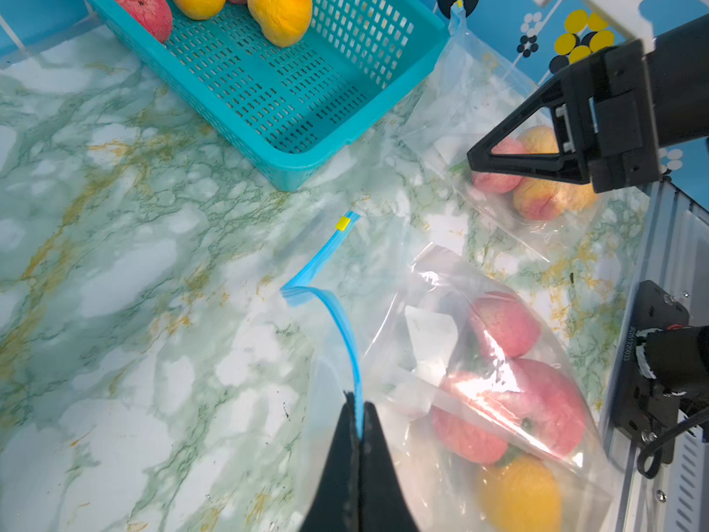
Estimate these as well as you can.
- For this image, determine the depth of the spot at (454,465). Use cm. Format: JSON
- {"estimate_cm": 27.6}
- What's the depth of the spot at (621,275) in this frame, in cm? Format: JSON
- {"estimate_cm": 41.1}
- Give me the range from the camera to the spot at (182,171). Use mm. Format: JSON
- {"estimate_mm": 305}
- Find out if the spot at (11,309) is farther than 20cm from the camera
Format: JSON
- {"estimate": true}
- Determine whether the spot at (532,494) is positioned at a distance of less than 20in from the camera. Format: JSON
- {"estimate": true}
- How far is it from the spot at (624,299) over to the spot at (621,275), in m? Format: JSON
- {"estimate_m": 0.032}
